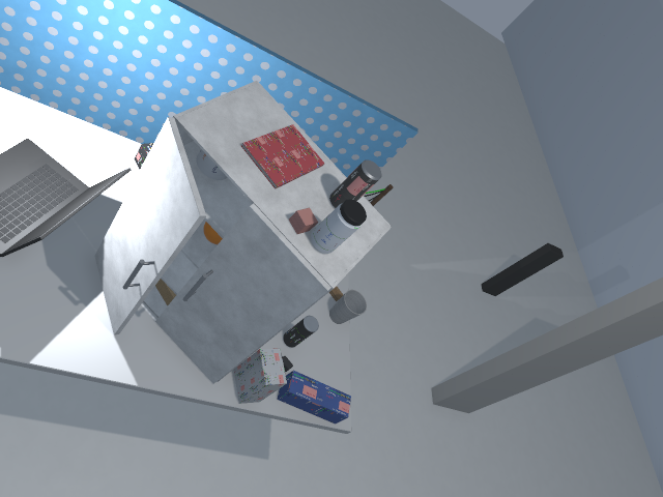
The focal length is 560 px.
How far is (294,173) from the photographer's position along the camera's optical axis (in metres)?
1.240

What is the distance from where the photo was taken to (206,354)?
58.26 inches

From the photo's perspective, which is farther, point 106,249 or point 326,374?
point 326,374

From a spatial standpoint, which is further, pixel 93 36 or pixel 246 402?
pixel 93 36

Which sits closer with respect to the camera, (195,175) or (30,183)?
(195,175)

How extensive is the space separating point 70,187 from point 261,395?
2.595 feet

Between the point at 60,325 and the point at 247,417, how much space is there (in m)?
1.081

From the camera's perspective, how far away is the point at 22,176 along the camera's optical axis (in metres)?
1.518

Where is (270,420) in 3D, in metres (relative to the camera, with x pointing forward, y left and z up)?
(2.342, 0.254, -0.722)

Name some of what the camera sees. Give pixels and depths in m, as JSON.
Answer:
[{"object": "jar", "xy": [338, 226], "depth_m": 1.107}, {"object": "cube", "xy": [303, 221], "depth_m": 1.141}, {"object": "book", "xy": [283, 155], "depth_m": 1.248}, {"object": "box", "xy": [260, 376], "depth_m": 1.465}]

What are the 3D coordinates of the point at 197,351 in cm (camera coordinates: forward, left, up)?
(149.6, 35.8, -27.5)

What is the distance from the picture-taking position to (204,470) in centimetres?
209.0

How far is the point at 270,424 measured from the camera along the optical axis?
7.661 ft

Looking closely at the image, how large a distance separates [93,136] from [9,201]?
362 millimetres

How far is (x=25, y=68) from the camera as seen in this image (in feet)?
5.757

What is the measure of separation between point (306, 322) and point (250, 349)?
308mm

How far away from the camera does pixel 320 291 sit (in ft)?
3.761

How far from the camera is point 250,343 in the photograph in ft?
4.450
